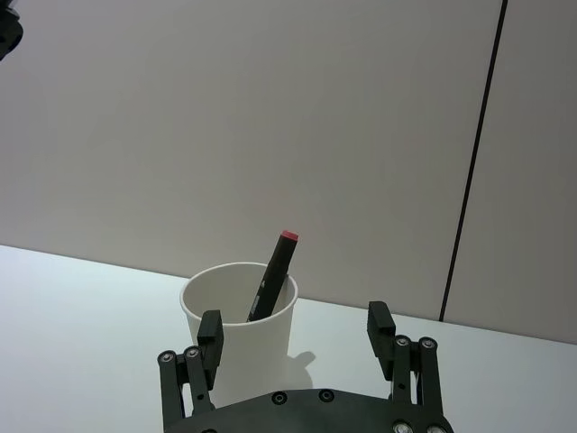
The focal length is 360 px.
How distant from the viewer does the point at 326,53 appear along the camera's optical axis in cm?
34.8

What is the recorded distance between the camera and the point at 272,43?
1.176 feet

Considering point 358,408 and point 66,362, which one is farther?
point 66,362

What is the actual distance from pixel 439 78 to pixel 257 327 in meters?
0.275

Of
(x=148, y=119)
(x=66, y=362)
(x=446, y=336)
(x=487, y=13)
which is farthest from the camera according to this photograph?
(x=148, y=119)

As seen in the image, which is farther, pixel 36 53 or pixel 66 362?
pixel 36 53

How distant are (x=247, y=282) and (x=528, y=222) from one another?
0.284 meters

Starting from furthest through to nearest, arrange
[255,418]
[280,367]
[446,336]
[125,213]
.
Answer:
[125,213] → [446,336] → [280,367] → [255,418]

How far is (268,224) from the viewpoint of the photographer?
435 mm

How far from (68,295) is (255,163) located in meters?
0.300

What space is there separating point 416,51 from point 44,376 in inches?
18.38

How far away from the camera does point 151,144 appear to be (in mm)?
440

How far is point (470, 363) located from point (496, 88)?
0.266 m

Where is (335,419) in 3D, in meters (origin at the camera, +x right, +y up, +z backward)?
(0.013, -0.055, -0.095)

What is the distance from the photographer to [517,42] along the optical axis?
301 millimetres

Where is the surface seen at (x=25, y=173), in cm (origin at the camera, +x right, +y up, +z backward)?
(-37.8, 6.3, -51.0)

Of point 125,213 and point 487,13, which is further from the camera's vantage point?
point 125,213

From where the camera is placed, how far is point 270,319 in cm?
23.7

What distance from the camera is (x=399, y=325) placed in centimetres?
40.9

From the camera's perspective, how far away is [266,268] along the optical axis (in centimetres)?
30.4

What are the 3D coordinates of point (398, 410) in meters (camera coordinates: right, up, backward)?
(0.031, -0.053, -0.096)

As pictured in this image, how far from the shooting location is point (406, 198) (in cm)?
37.8
